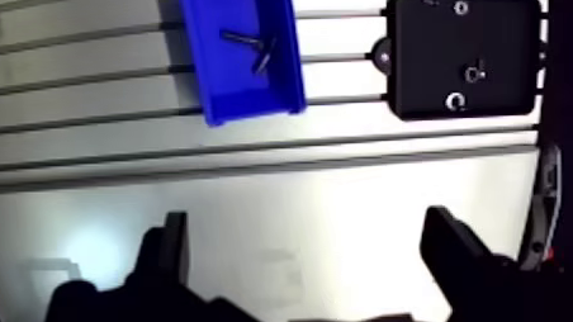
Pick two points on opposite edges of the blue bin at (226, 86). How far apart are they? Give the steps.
True size ≈ 10.1 cm
Edge pixels: (191, 49), (296, 33)
Size in pixels = √((296 − 191)² + (49 − 33)²) = 106 px
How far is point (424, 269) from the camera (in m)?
0.62
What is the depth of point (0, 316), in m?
0.67
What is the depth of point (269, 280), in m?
0.64
